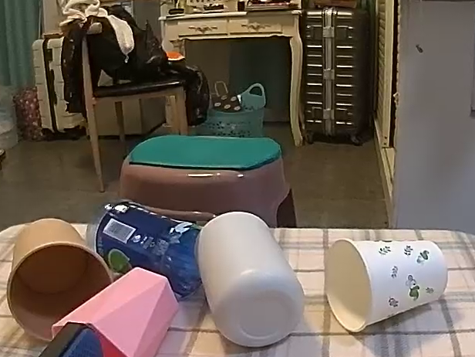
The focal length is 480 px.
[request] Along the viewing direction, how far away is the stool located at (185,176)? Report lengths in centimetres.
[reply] Around 83.7 cm.
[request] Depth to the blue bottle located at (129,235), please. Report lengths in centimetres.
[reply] Around 38.9 cm.
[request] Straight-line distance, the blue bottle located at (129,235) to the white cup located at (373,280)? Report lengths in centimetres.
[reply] Around 20.9 cm.
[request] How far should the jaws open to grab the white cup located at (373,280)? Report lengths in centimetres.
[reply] Around 5.8 cm.
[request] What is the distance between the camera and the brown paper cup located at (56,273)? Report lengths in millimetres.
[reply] Around 397 mm.
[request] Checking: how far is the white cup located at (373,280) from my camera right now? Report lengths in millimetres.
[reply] Around 329 mm.
